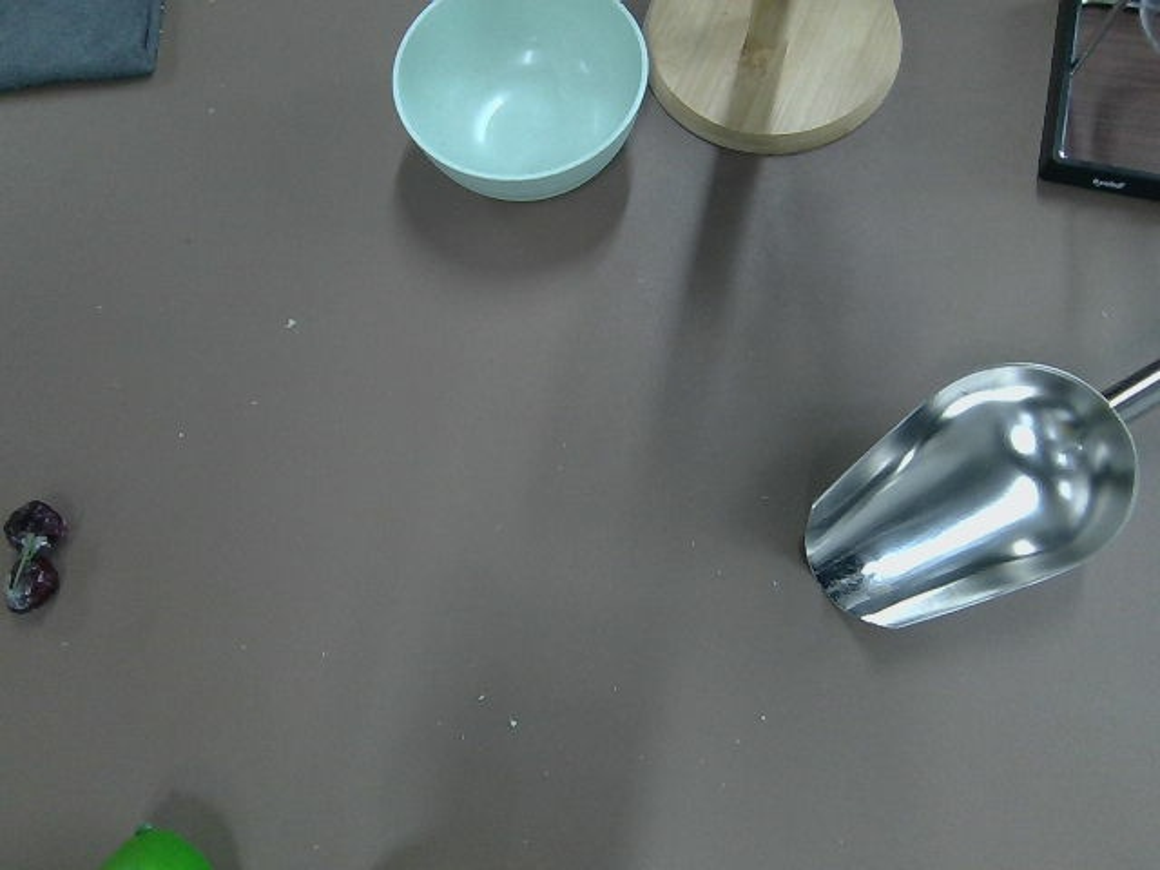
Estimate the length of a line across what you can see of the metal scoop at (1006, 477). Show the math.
Real span ≈ 15.0 cm
Edge pixels: (805, 548), (1128, 434)
Span in the image = sqrt((1128 - 805)^2 + (548 - 434)^2) = 343 px
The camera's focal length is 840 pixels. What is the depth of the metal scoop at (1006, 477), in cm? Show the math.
Distance from the camera = focal length * real span / span in the image = 840 * 15.0 / 343 = 36.7 cm
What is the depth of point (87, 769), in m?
0.407
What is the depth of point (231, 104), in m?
0.516
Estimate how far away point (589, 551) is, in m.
0.422
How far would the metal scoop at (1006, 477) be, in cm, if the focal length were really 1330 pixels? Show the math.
Distance from the camera = focal length * real span / span in the image = 1330 * 15.0 / 343 = 58.2 cm
